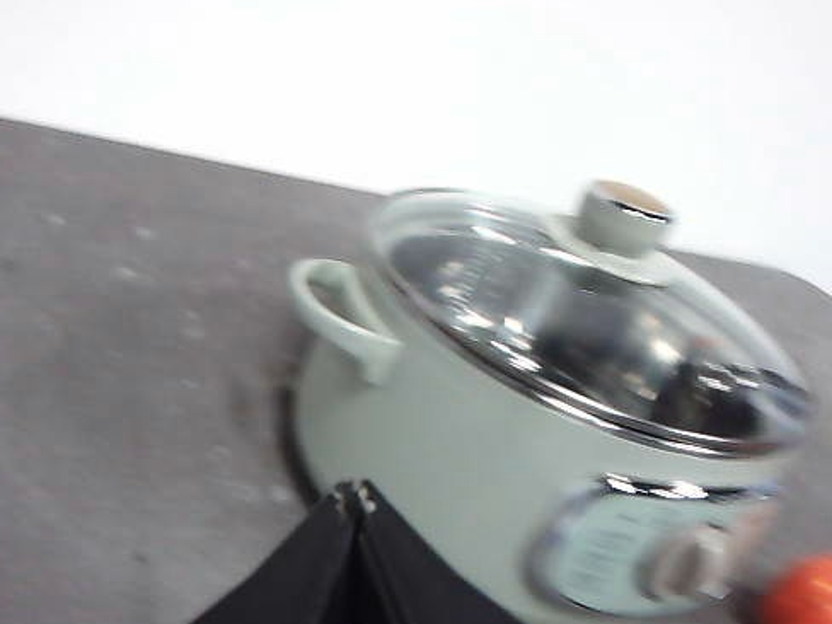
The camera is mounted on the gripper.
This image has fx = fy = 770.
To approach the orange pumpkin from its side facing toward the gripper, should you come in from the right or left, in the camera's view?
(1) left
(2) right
1
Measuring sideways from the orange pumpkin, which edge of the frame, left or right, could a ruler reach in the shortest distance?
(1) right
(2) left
1
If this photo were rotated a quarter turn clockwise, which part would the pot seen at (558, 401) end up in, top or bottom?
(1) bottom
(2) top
1
